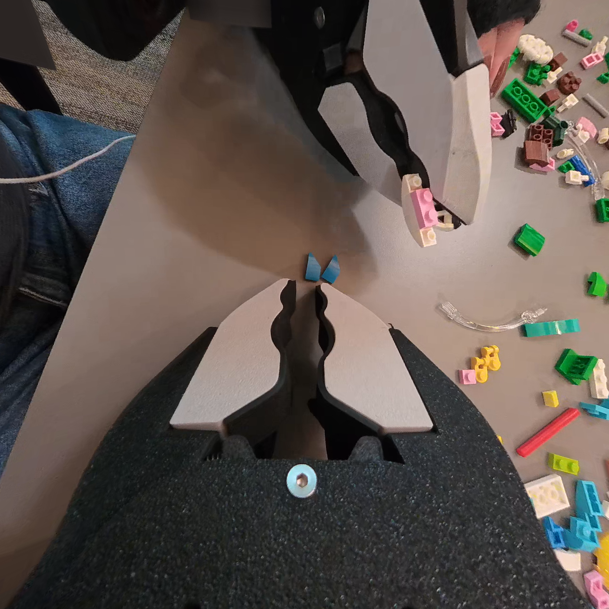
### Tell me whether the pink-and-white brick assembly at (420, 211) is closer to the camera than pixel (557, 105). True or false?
True.

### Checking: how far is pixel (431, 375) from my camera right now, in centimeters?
About 7.6 centimeters.

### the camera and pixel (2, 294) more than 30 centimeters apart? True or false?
False.

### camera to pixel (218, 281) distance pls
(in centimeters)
About 14.2 centimeters.

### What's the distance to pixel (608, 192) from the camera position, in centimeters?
About 18.7 centimeters.

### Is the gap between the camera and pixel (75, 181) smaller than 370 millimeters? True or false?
True.

